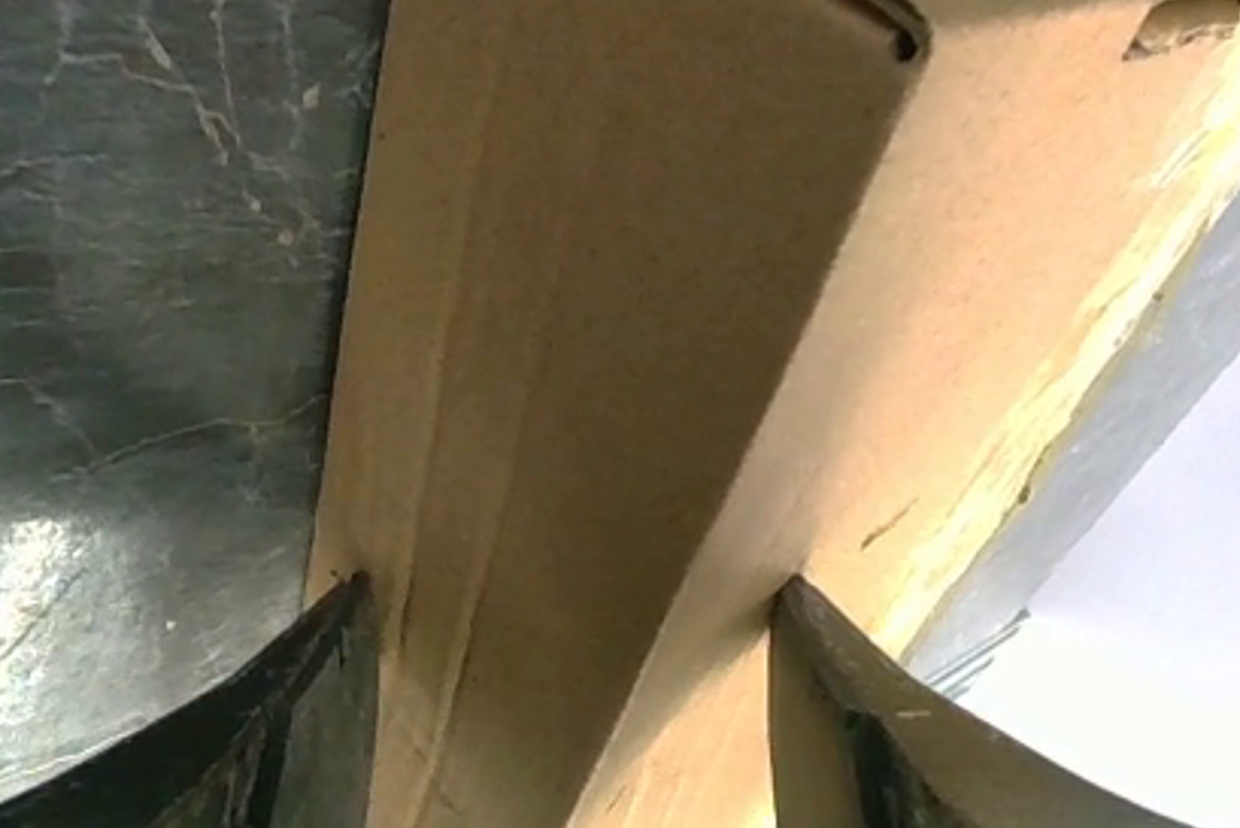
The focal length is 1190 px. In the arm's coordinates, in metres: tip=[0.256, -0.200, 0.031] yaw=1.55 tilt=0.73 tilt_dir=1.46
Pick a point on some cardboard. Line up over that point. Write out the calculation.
Cardboard: at (829, 86)
Going straight down, the gripper lands at: (570, 610)
Offset right in the image ≈ 0.005 m
Offset up in the image ≈ 0.086 m
Image right, in the arm's axes = (cos(yaw), sin(yaw)) = (cos(1.55), sin(1.55)) = (0.021, 1.000)
Image up, in the arm's axes = (-sin(yaw), cos(yaw)) = (-1.000, 0.021)
Move = offset right * image right + offset up * image up = 0.005 * (0.021, 1.000) + 0.086 * (-1.000, 0.021) = (-0.086, 0.007) m
Target = tip + move = (0.256, -0.200) + (-0.086, 0.007) = (0.170, -0.193) m
Length of the move = sqrt((-0.086)^2 + 0.007^2) = 0.086 m
Lined up to begin with (within 0.02 m)? 0.086 >= 0.02, so no
